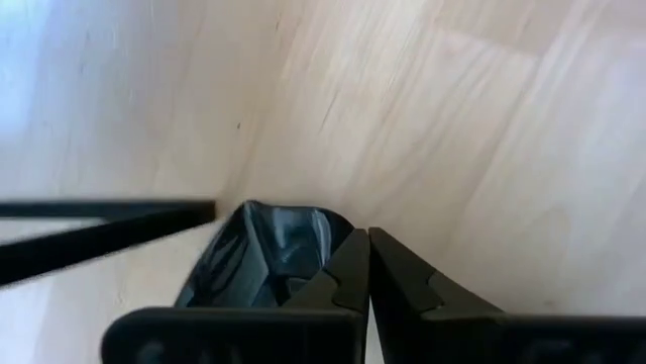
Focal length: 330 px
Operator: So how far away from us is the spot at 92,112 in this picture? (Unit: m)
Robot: 0.179
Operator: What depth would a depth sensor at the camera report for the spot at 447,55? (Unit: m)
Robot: 0.130
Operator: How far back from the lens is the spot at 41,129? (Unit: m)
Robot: 0.188
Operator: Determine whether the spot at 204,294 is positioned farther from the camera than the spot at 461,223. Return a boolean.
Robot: true
